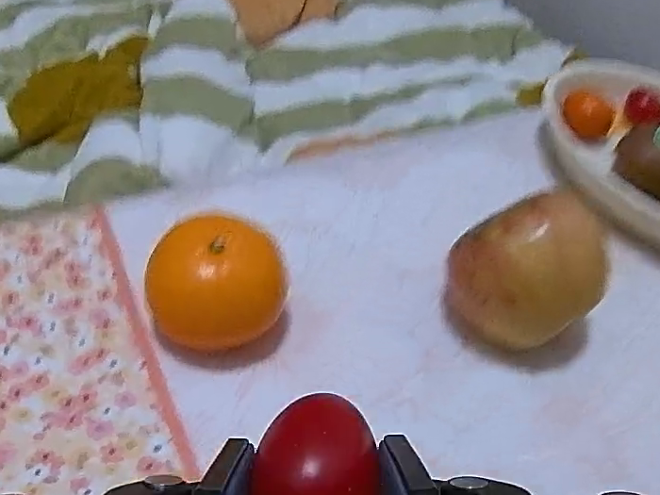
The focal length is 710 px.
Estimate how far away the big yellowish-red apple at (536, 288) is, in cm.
30.3
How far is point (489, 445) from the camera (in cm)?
28.0
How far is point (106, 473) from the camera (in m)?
0.250
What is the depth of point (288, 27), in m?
0.908
